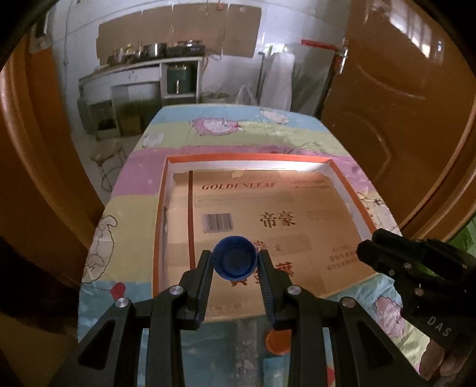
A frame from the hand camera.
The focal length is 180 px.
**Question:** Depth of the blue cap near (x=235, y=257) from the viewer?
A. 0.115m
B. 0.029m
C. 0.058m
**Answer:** A.

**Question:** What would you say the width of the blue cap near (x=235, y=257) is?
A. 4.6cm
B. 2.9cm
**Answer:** B.

